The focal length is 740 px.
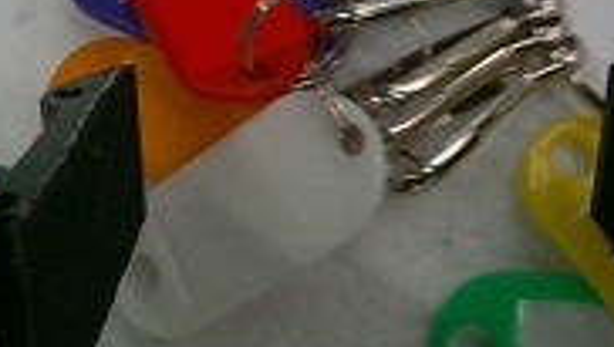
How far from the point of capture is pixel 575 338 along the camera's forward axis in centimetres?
10.7

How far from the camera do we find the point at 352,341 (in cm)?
11.3

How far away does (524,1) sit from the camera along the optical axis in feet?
0.373

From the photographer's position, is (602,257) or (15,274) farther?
(602,257)

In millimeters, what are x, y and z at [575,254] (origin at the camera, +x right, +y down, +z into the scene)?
(38, 11, 107)

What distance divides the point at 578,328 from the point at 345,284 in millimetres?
34

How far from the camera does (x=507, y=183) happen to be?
4.52 inches

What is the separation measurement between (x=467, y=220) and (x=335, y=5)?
0.127ft

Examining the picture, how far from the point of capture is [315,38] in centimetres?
10.6

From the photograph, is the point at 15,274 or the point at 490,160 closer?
the point at 15,274

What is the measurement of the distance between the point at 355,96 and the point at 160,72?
1.25 inches

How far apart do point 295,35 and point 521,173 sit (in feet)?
0.135

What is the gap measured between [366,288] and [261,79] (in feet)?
0.118

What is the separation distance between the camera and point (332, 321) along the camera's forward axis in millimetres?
114

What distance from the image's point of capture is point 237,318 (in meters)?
0.114

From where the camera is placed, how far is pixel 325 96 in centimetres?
10.0

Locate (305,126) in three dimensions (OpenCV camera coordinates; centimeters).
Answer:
(0.0, -0.7, 10.0)

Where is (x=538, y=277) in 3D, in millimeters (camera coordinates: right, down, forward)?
(33, 15, 107)

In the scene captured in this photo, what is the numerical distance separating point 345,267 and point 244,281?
0.059ft

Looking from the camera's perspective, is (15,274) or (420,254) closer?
(15,274)

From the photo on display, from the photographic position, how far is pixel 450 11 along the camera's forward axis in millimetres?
117
